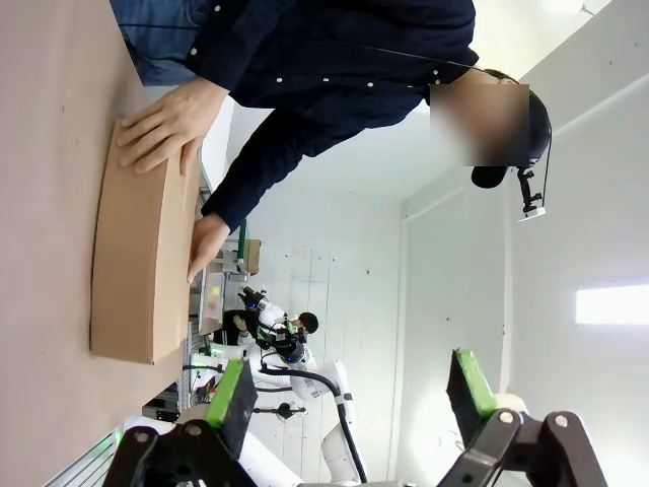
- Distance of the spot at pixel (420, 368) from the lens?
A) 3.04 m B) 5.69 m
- A
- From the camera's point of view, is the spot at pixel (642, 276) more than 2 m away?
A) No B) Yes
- A
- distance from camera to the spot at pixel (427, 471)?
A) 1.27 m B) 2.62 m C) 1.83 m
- B
